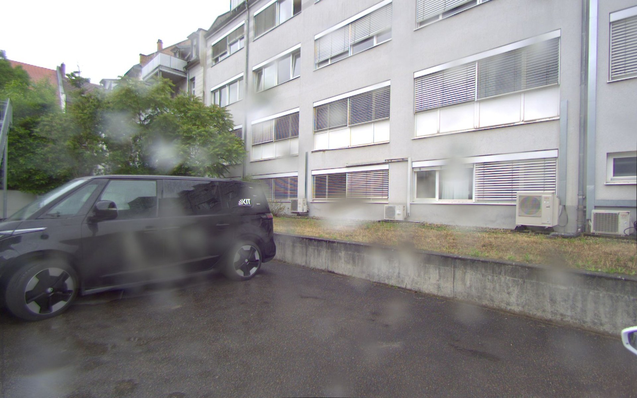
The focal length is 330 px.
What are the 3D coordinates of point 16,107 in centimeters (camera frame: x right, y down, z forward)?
(-1539, -457, 1651)

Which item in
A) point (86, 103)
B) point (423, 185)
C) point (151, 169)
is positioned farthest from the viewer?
point (151, 169)

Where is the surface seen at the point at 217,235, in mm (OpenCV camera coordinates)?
(-1847, 587, 5850)

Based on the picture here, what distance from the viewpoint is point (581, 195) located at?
26.9ft

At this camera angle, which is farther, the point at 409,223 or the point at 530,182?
the point at 409,223

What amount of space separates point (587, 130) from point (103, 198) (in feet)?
34.3

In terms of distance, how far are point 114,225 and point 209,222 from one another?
1491 mm

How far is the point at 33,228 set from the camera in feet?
13.5

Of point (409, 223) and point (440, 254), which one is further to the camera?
point (409, 223)

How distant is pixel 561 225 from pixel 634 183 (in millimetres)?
1703

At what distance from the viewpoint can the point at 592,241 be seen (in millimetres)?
6538

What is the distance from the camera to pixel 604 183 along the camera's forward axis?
789cm

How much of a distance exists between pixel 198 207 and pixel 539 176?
8866 mm

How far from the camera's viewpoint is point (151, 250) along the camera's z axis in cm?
497

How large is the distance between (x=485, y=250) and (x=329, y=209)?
937cm

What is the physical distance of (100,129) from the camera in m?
15.6

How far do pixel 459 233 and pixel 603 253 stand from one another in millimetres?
2687

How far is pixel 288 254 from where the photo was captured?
310 inches

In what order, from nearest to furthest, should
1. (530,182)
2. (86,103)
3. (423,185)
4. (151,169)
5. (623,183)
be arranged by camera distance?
(623,183) → (530,182) → (423,185) → (86,103) → (151,169)

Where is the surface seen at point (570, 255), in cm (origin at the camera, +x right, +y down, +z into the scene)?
(367, 77, 481)

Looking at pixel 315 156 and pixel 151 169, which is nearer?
pixel 315 156

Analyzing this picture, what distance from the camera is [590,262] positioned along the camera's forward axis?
175 inches

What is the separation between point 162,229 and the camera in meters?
5.20
